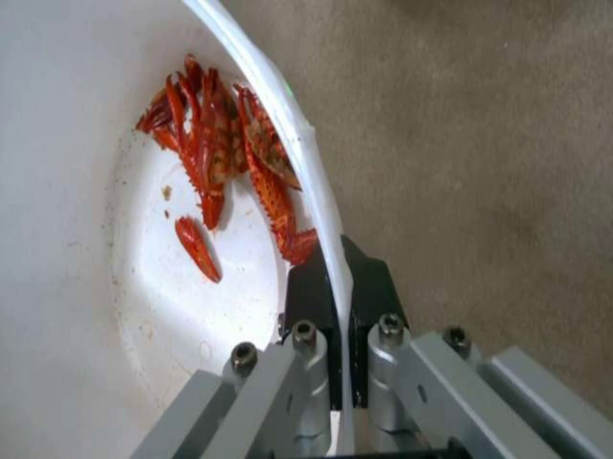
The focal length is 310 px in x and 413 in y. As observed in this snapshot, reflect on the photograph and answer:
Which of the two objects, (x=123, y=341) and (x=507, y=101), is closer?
(x=123, y=341)

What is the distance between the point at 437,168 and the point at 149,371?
0.72 m

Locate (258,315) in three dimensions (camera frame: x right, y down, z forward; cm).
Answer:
(-2.9, 4.0, 19.3)

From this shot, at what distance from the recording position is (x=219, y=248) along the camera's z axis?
0.20 metres

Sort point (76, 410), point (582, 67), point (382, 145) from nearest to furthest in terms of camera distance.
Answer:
1. point (76, 410)
2. point (582, 67)
3. point (382, 145)

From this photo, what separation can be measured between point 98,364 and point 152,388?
0.121 feet

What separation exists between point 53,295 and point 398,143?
0.74 meters

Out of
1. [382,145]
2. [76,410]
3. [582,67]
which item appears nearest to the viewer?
[76,410]

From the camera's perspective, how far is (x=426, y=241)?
803 mm

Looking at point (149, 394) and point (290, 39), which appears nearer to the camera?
point (149, 394)

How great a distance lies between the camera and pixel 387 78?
2.529 ft

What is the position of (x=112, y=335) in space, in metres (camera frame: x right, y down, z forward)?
(-0.135, 0.055, 0.217)

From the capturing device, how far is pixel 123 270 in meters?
0.22

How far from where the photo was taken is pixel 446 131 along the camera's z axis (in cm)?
73.5

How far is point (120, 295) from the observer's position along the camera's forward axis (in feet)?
0.72

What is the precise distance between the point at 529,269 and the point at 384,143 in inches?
15.67

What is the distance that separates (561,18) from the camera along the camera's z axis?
0.59 metres

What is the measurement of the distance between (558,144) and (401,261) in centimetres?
38.5

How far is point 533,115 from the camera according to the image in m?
0.64

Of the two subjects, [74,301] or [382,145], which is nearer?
[74,301]

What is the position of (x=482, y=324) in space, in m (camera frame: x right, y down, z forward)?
(0.446, 0.176, 0.780)

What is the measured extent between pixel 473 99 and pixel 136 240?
726 mm

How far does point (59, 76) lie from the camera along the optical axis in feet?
0.57
